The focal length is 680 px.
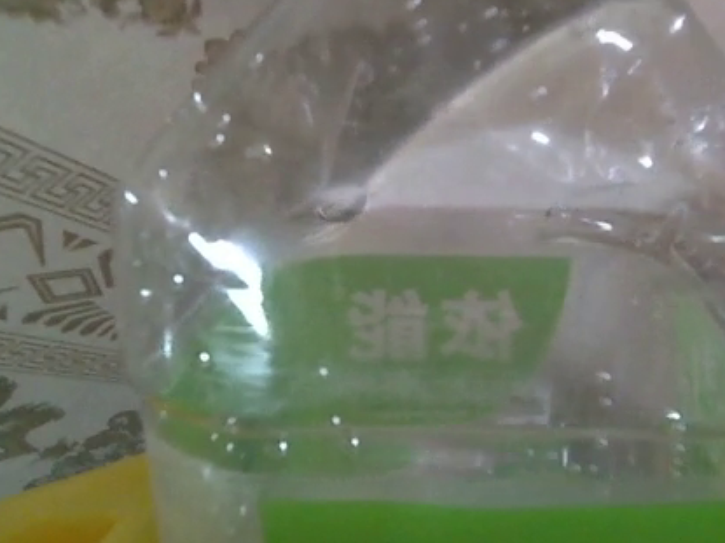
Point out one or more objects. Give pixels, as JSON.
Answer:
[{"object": "green label", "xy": [474, 320]}]

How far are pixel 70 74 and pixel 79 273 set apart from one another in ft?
0.198

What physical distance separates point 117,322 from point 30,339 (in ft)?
0.069

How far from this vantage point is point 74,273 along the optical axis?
0.172 meters

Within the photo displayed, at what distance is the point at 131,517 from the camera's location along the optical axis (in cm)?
7.4

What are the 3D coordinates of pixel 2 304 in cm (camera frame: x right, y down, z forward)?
(-8.4, 0.7, 17.1)

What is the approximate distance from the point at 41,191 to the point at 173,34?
45mm

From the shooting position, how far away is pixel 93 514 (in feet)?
0.251

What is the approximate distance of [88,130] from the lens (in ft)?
0.456

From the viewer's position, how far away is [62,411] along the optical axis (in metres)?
0.221

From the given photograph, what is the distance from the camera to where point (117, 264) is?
0.171 metres

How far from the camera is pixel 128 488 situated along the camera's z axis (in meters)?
0.081

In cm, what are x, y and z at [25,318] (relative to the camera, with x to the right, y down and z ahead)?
(-8.2, 1.1, 17.8)

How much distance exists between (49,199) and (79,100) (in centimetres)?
2.7

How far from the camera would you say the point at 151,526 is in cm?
7.3
